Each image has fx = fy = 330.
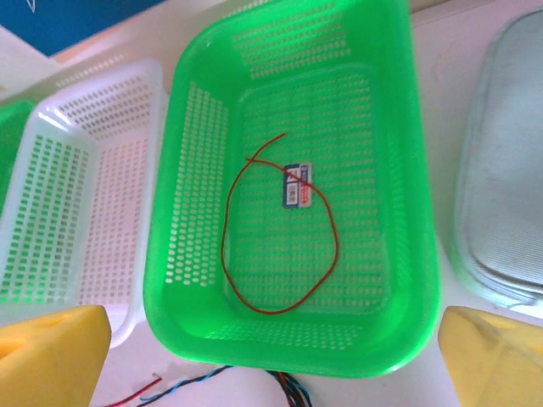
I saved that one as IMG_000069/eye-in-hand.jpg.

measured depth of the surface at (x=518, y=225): 8.8in
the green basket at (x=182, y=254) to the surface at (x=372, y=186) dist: 8.6in
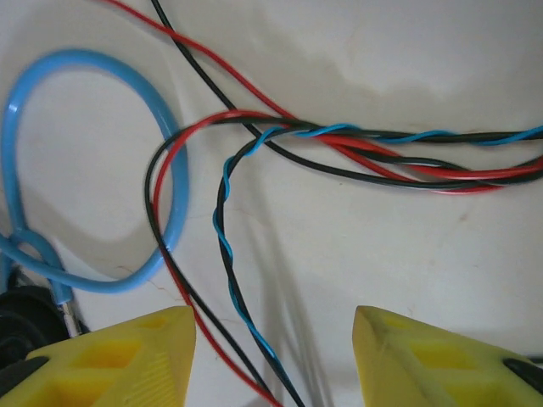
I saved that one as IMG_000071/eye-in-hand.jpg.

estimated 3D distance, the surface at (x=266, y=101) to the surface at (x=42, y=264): 7.6in
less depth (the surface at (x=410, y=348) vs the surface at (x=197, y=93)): the surface at (x=410, y=348)
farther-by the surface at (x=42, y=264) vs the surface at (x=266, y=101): 2.8in
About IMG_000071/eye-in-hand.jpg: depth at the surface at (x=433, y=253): 5.6in
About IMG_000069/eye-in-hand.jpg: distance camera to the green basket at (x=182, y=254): 14.2in
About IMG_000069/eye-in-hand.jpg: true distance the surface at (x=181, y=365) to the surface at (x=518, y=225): 14.6in
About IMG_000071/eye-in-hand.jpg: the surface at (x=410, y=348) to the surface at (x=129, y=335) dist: 2.4in
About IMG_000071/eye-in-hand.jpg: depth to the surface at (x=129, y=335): 2.9in
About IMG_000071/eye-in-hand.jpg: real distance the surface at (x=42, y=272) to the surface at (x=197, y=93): 6.5in
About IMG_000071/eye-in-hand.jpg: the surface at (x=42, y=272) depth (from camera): 8.9in
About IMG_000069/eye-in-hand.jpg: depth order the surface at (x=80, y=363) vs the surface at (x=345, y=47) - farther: the surface at (x=345, y=47)
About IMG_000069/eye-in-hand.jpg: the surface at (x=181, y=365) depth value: 15.6in
